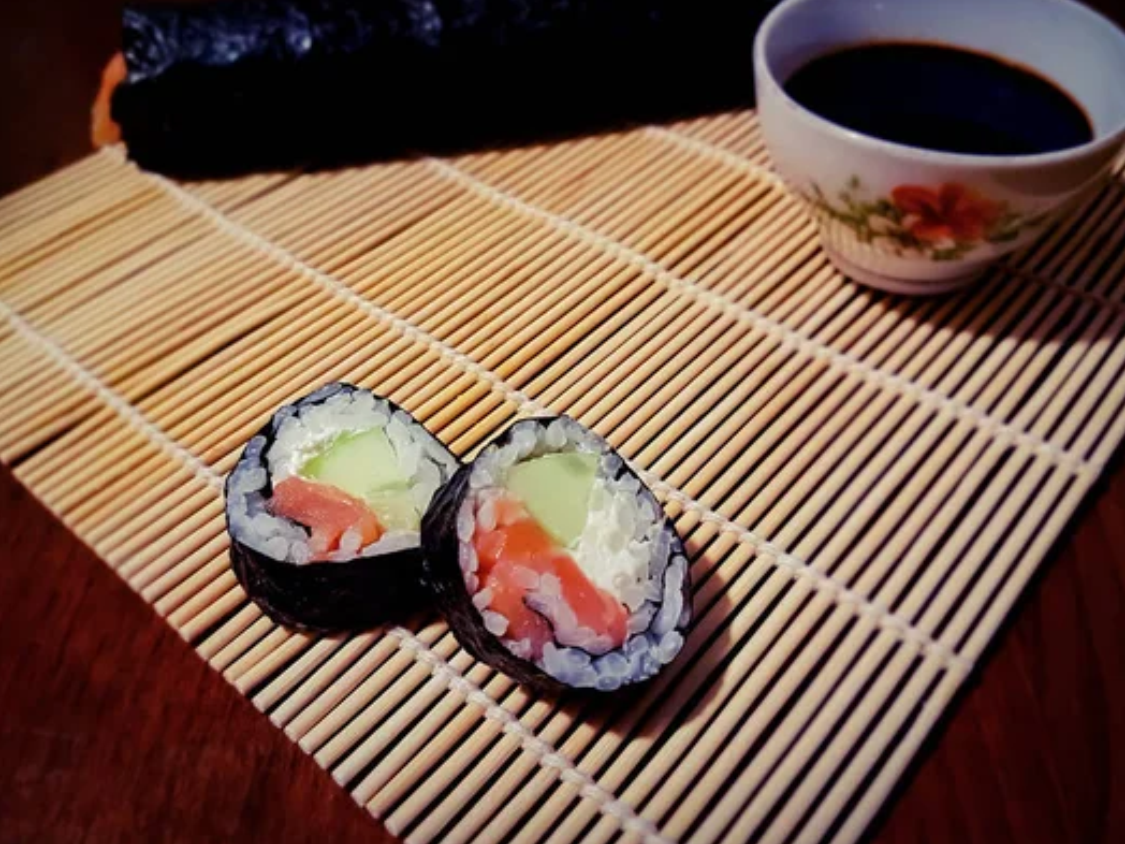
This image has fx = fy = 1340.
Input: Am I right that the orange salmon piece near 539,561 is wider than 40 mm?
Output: No.
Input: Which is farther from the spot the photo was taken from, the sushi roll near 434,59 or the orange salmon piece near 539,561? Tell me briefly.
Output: The sushi roll, by depth.
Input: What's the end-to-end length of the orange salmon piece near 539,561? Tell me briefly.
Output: Best guess, 32 mm.
